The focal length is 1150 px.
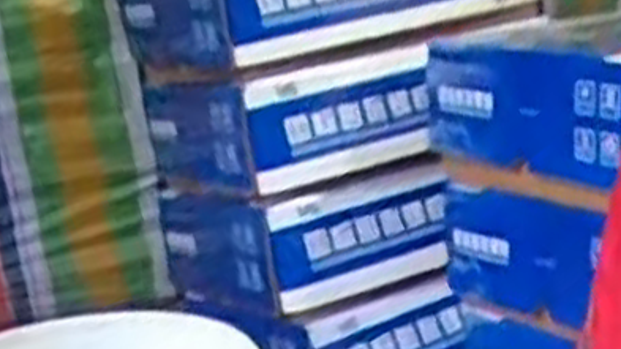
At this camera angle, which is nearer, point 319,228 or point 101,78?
point 319,228

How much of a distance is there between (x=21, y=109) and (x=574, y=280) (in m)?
0.659

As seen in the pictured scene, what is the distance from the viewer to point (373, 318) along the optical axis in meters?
1.198

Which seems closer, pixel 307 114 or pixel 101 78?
pixel 307 114

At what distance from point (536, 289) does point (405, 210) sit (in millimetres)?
181

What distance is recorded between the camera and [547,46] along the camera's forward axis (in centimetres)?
109.8

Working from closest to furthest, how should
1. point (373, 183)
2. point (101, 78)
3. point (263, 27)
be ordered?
point (263, 27) < point (373, 183) < point (101, 78)

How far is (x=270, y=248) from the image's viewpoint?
1138 mm

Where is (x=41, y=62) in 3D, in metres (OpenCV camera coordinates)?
(-0.301, -0.126, 1.310)

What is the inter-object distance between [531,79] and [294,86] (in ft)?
0.736

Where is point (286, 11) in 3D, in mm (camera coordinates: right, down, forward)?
(-22, -150, 1063)

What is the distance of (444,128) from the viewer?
1122mm

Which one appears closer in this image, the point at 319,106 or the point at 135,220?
the point at 319,106

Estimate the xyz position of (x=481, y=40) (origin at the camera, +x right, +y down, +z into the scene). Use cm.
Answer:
(17.0, -13.4, 113.8)

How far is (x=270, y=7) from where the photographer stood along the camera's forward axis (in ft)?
3.449

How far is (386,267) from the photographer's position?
1.189 m

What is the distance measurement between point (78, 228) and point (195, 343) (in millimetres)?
484

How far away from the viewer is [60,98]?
4.269 ft

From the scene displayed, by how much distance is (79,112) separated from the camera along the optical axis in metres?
1.311

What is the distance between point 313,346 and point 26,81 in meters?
0.445

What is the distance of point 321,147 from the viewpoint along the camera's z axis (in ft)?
3.707

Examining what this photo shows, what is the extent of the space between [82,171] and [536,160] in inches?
22.60

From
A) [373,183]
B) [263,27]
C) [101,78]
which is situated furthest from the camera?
[101,78]
